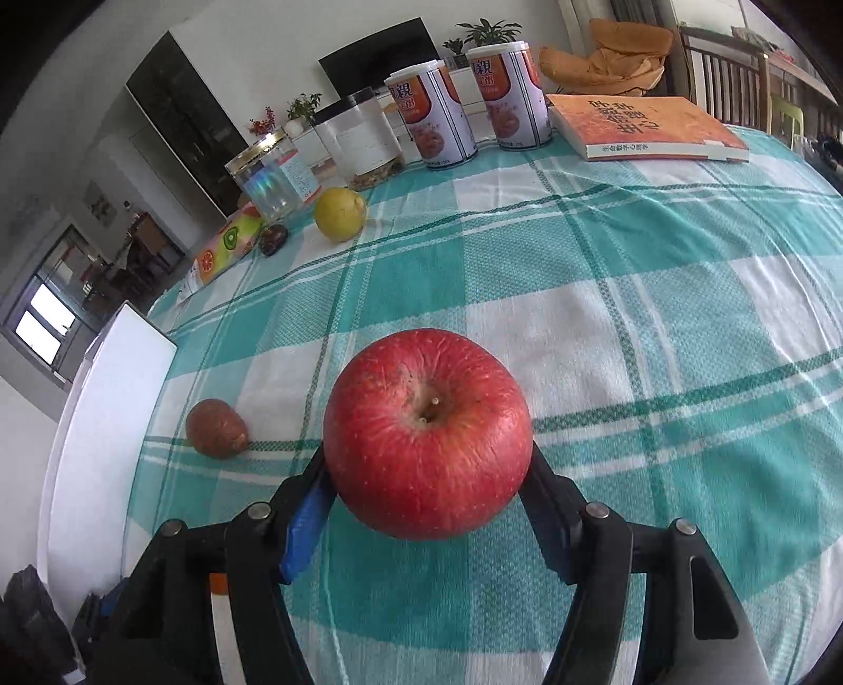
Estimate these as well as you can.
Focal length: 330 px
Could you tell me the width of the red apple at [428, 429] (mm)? 60 mm
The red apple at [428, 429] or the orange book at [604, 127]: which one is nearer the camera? the red apple
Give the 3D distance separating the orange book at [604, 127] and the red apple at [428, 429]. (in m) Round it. 0.32 m
